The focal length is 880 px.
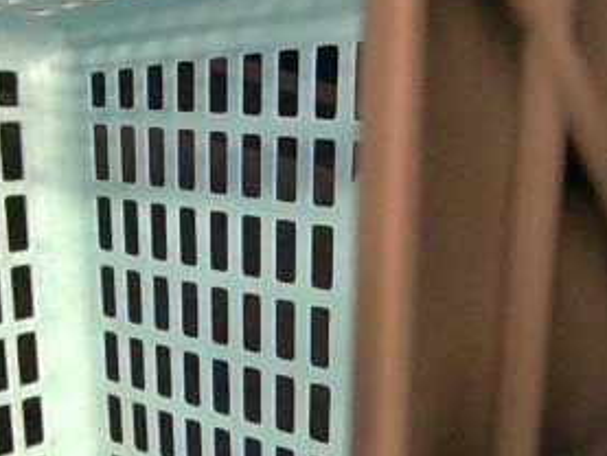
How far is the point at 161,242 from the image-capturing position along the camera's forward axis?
32.3 cm

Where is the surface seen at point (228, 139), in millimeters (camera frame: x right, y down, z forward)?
(-24, -28, 292)

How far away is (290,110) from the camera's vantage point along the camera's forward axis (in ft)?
0.896

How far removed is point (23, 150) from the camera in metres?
0.332

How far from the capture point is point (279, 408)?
29.7 cm

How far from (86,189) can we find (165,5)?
0.085m

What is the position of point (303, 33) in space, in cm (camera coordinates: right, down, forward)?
(0.0, -5.5, 26.1)

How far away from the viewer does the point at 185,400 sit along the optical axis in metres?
0.329

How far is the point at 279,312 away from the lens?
0.291 meters

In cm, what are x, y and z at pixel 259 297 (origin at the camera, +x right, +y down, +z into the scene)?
(-1.5, 2.4, 29.6)

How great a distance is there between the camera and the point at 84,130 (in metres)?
0.336

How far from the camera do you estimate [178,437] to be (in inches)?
13.24

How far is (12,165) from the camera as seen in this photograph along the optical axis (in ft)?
1.084

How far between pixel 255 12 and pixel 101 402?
6.96 inches
